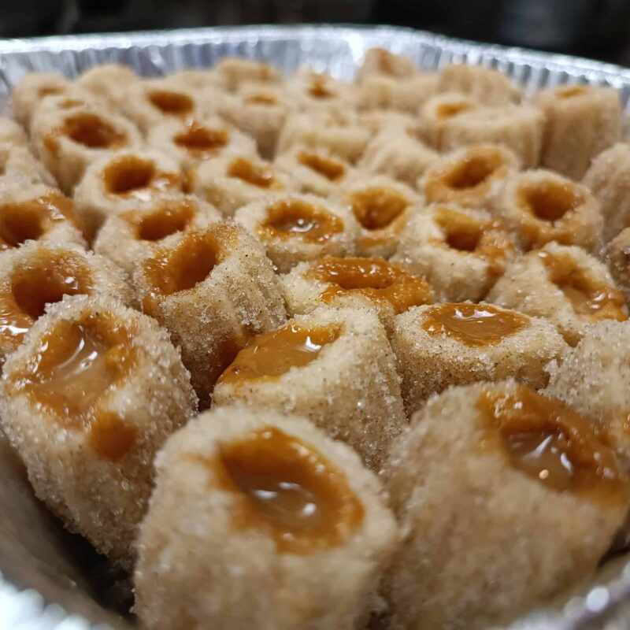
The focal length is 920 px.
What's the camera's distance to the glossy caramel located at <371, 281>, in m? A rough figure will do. 0.17 m.
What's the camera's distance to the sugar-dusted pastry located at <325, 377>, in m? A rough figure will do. 0.14 m.
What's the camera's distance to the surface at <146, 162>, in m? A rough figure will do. 0.20 m.
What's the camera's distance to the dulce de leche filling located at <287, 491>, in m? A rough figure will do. 0.12 m.
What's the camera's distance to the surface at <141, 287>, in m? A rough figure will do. 0.16 m.
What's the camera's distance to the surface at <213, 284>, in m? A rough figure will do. 0.15 m.
